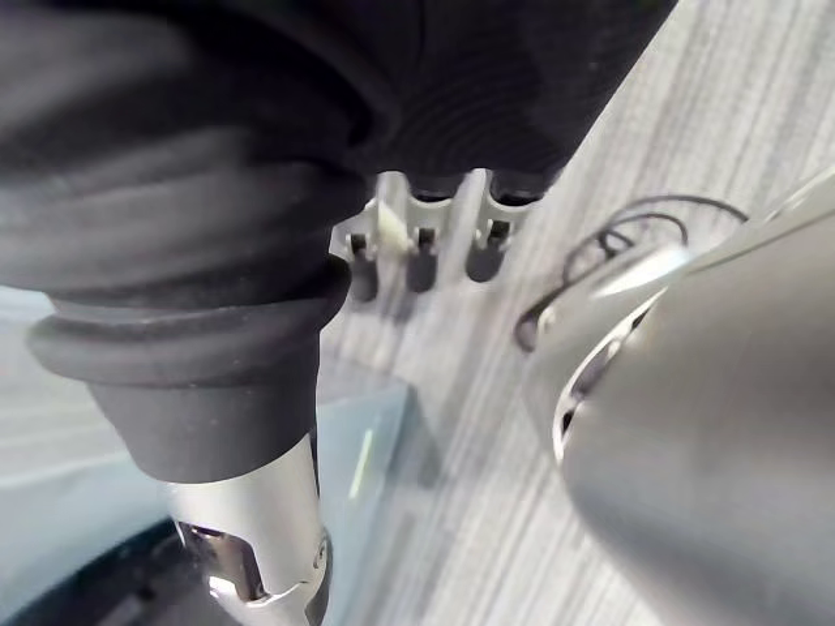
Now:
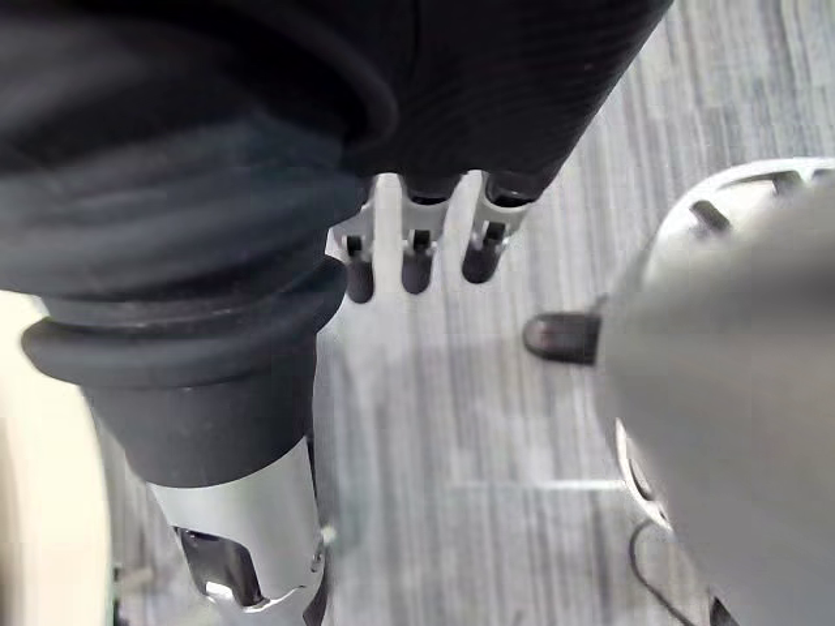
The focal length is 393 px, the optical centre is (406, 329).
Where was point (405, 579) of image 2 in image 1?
[448, 325]
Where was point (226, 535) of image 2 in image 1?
on the gripper
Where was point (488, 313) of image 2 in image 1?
[663, 66]
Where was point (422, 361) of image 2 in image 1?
hidden
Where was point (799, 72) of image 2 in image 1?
out of view
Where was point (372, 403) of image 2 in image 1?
hidden
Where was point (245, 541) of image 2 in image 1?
on the gripper
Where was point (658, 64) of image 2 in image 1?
out of view
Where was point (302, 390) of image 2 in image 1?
on the gripper
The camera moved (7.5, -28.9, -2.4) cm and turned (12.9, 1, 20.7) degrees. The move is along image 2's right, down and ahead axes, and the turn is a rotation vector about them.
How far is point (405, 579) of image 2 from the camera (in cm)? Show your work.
Match in image 1: (448, 325)
Lens distortion: small
Without the rotation = (448, 325) rotated by (-12.9, -1, -20.7) degrees = (454, 399)
Disparity in y = 399 - 579 = -180 px
Pixels from centre = 399 - 329 = 70 px
Depth = (focal length × move down - pixels from centre × move ahead) / disparity = (393 × (-28.9) - 70 × (-2.4)) / (-180) = (-11357.7 - (-168)) / (-180) = -11189.7 / (-180) = 62.2 cm
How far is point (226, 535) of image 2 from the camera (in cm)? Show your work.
Match in image 1: it moves with the camera, so can't triangulate
Depth by eye ≈ 6.8 cm
